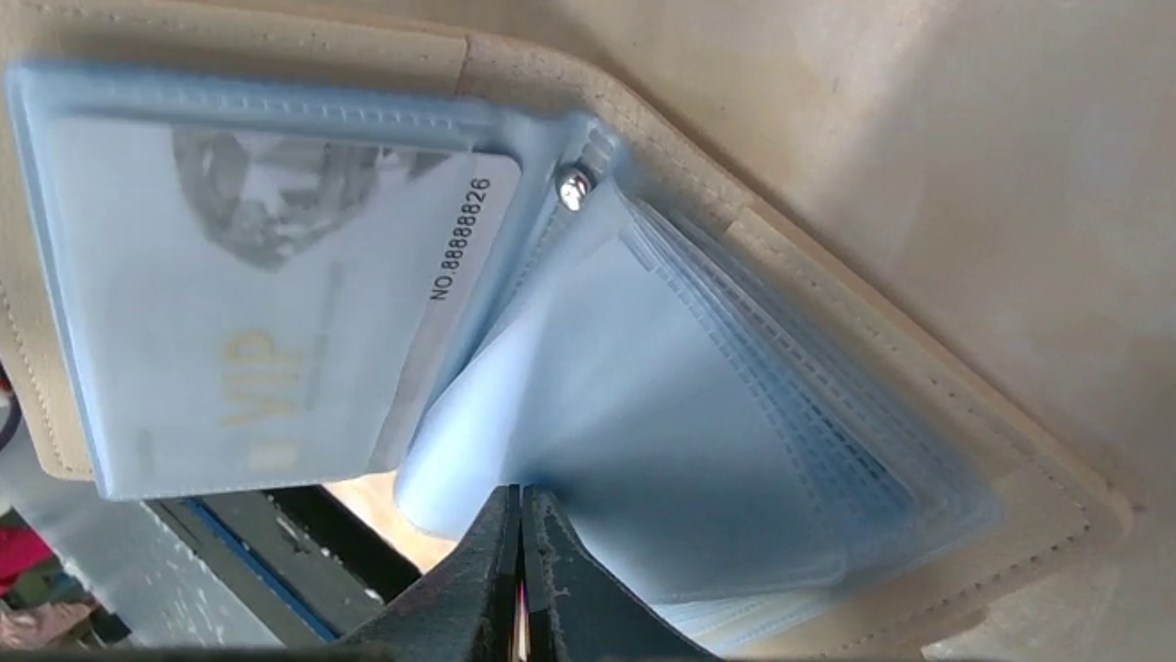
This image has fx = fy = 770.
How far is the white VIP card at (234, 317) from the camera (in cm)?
10.7
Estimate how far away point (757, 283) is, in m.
0.098
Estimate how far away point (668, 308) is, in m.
0.103
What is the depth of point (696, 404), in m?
0.108
